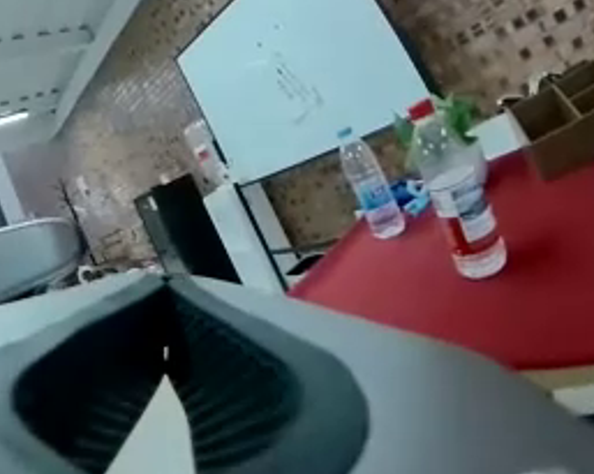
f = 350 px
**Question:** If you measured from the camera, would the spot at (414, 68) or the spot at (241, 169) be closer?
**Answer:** The spot at (414, 68)

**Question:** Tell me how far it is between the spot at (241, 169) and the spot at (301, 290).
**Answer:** 144 centimeters

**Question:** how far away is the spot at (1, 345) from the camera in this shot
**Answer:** 7 centimeters

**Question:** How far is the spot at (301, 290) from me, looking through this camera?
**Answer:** 68 centimeters

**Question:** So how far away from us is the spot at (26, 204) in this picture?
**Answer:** 427 centimeters

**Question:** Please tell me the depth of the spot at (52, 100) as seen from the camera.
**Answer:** 366 centimeters

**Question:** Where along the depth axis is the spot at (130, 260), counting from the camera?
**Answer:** 401 centimeters

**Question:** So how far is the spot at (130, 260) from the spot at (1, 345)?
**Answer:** 437 centimeters

